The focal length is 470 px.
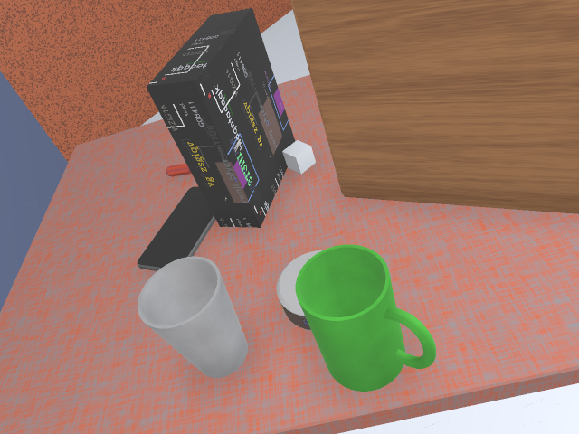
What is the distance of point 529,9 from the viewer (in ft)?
1.244

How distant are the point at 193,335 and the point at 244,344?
3.31 inches

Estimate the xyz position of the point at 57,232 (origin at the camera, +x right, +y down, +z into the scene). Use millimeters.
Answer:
(-364, 25, 743)

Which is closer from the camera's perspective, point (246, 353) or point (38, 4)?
point (246, 353)

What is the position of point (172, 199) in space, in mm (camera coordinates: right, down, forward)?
(-179, -27, 723)

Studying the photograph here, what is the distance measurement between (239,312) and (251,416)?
0.122m

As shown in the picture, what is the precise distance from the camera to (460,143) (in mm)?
493

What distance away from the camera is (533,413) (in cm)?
117.8

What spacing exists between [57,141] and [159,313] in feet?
8.075

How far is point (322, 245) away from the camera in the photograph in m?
0.568

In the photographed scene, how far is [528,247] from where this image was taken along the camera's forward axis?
0.487 m

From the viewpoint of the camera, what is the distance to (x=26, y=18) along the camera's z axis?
7.559ft

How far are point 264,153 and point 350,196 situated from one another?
0.417ft

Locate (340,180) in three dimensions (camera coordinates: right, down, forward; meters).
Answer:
(0.065, -0.046, 0.600)

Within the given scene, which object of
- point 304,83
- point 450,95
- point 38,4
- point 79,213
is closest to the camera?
point 450,95

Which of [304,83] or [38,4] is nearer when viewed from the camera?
[304,83]

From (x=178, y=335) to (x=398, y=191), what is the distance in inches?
12.33

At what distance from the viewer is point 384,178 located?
0.569 metres

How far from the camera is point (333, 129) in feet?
1.790

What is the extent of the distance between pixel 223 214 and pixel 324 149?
0.190 m

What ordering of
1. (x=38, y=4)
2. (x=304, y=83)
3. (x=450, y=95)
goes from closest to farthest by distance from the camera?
(x=450, y=95) → (x=304, y=83) → (x=38, y=4)

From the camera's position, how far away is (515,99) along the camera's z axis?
1.434 feet
